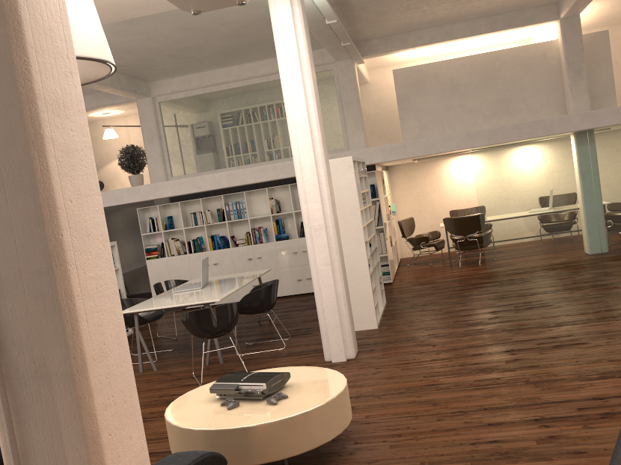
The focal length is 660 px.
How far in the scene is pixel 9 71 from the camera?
2.32 metres

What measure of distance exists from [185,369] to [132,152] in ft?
27.9

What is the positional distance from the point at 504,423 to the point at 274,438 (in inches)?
82.4

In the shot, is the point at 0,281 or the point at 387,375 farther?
the point at 387,375

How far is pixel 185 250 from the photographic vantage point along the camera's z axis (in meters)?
15.2

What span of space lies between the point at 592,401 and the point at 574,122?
27.8ft

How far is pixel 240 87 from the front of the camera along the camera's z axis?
50.3 feet

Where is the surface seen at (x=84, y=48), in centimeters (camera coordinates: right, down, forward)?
(-188, -153, 557)

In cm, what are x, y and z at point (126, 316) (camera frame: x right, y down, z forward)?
(-289, 132, 1041)

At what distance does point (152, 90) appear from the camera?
15518 millimetres

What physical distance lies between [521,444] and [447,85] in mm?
10897

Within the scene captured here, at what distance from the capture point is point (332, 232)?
861cm

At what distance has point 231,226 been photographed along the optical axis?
1525 cm

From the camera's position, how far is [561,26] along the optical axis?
13.8 m

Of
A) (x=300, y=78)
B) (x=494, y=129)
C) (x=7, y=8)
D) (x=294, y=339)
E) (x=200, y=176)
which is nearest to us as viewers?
(x=7, y=8)

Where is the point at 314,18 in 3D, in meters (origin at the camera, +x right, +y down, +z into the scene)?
(0.07, -3.44, 10.73)

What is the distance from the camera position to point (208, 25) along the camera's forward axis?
37.6ft

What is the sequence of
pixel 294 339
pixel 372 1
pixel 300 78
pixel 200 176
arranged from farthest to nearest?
1. pixel 200 176
2. pixel 372 1
3. pixel 294 339
4. pixel 300 78

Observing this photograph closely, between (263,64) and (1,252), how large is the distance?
1319 centimetres

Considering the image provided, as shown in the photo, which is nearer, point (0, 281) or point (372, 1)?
point (0, 281)

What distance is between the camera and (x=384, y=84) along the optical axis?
1844 centimetres

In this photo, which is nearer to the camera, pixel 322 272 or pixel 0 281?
pixel 0 281

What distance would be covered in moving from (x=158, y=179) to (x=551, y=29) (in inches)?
377
